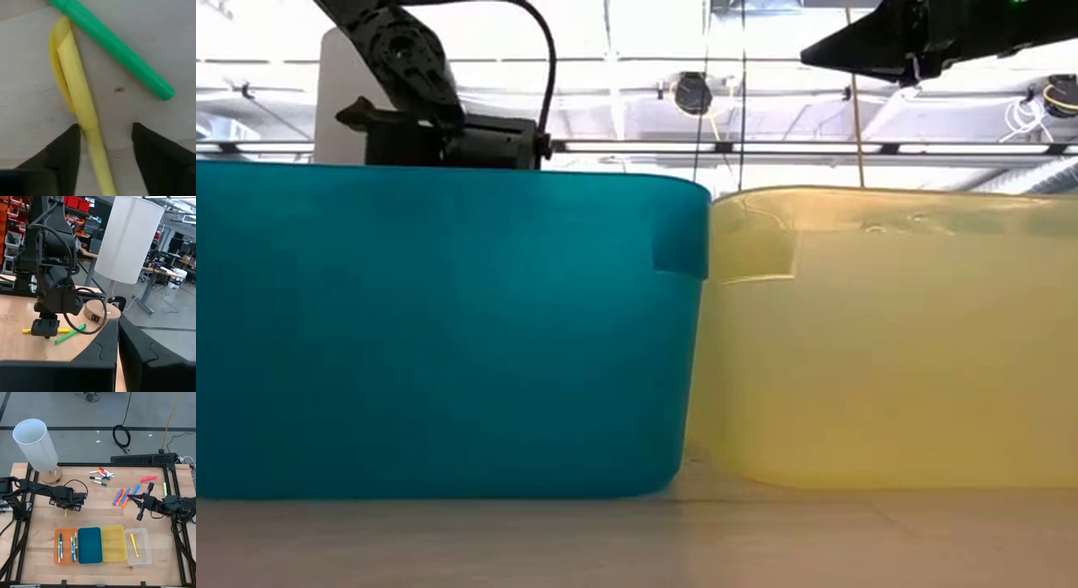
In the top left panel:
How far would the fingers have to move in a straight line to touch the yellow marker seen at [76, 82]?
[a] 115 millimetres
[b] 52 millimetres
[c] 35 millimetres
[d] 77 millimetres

[c]

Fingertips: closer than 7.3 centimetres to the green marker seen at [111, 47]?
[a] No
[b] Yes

[b]

